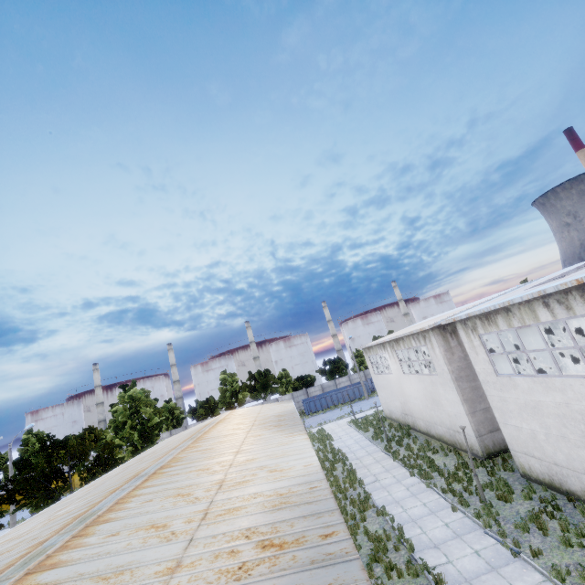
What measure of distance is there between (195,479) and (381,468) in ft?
49.3

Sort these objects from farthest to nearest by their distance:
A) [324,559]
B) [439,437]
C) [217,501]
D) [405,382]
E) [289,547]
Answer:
1. [405,382]
2. [439,437]
3. [217,501]
4. [289,547]
5. [324,559]

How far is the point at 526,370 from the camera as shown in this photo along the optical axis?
1534cm

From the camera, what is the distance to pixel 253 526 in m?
5.93

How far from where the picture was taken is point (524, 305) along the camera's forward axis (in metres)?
11.5

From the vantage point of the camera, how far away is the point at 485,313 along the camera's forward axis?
13.6m

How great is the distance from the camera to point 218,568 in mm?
4801

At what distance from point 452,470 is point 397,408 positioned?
1149 centimetres

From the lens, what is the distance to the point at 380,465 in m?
20.4

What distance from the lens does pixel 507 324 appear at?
1253cm

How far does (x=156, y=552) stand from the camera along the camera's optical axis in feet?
18.4

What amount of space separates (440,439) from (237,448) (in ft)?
52.8

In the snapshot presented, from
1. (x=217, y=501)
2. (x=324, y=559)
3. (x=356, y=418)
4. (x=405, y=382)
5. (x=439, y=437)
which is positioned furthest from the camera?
(x=356, y=418)

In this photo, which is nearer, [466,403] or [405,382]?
[466,403]

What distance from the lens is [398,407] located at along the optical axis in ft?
90.9

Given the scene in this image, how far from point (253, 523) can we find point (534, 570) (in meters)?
9.74

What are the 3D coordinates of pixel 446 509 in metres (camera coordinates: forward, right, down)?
(13.46, 7.09, 9.99)

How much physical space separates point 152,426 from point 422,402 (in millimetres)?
26703

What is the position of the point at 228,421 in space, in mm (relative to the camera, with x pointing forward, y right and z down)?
(21969, -4771, 9714)

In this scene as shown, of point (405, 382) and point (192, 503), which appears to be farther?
point (405, 382)

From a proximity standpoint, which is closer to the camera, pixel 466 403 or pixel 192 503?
pixel 192 503

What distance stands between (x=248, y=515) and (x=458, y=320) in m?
13.9

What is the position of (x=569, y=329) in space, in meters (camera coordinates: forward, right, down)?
(10.09, 9.54, 1.28)
